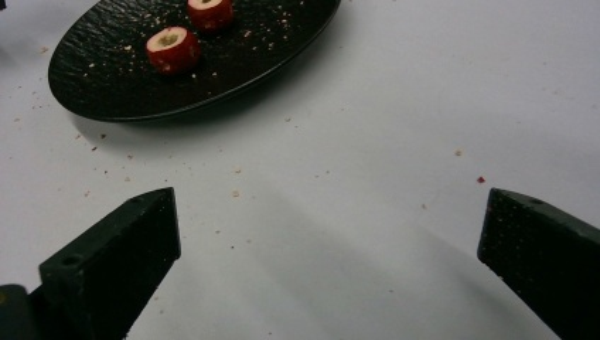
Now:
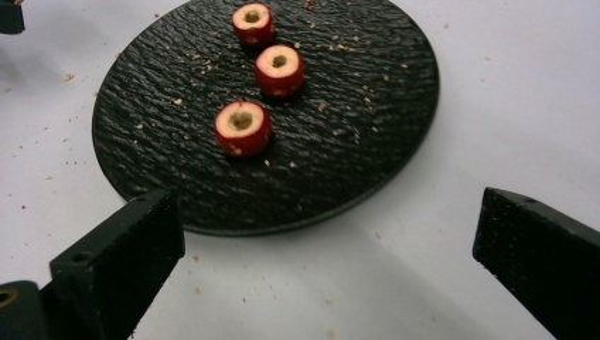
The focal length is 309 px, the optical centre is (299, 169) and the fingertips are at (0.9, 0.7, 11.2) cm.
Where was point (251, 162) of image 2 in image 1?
[180, 77]
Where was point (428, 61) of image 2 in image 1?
out of view
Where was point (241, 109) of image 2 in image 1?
[170, 33]
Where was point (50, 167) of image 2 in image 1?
[18, 113]
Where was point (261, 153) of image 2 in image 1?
[190, 70]
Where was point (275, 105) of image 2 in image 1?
[209, 39]
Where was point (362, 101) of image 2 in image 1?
[280, 23]
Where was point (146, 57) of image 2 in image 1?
[104, 18]
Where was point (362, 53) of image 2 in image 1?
out of view
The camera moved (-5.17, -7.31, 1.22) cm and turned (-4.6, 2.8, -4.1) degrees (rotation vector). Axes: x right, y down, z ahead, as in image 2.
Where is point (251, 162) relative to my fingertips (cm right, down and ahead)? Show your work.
Match in image 1: (180, 77)
Lens distortion: small
Without the rotation = (180, 77) rotated by (4.6, -2.8, 4.1) degrees = (167, 38)
Parallax in y = 38 - 162 = -124 px
Pixels from centre = 38 - 169 = -131 px
Depth = (focal length * move down - pixels from centre * move ahead) / parallax = (309 * (-7.31) - (-131) * 1.22) / (-124) = (-2258.79 - (-159.82)) / (-124) = -2098.97 / (-124) = 16.9 cm
Right of the camera = (x - centre x) * depth / focal length = (251 - 299) * 16.9 / 309 = -2.6 cm
Down from the camera = (y - centre y) * depth / focal length = (162 - 169) * 16.9 / 309 = -0.4 cm
From the fingertips = (right, down, depth) - fingertips = (-2.6, -0.4, 16.9) - (0.9, 0.7, 11.2) = (-3.5, -1.1, 5.7) cm
Is that point where the fingertips would close? no
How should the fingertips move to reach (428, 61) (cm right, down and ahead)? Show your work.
Match in image 1: out of view, so can't triangulate
Depth by eye ~ 17.8 cm
Right of the camera = (x - centre x) * depth / focal length = (428 - 299) * 17.8 / 309 = 7.4 cm
Down from the camera = (y - centre y) * depth / focal length = (61 - 169) * 17.8 / 309 = -6.2 cm
From the fingertips = (right, down, depth) - fingertips = (7.4, -6.2, 17.8) - (0.9, 0.7, 11.2) = (6.5, -6.9, 6.6) cm
Is that point where the fingertips would close? no
